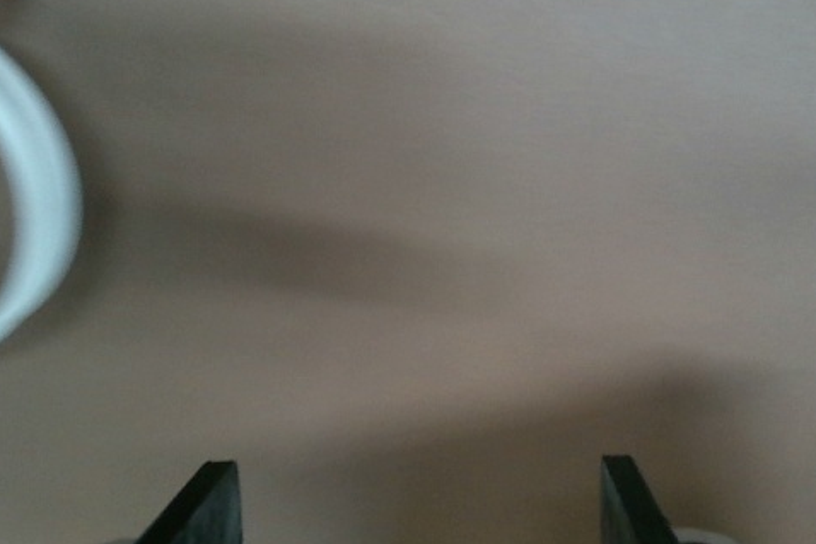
Q1. Estimate how far from the lens the white curved strip seen at (x=24, y=130) is. Answer in centimeters.
A1. 25.5 centimetres

Q2. Where do I need to move, side to side and up and down, to be pointing at the white curved strip seen at (x=24, y=130)? Answer in centimeters.
A2. Left: 16.1 centimetres, up: 9.2 centimetres

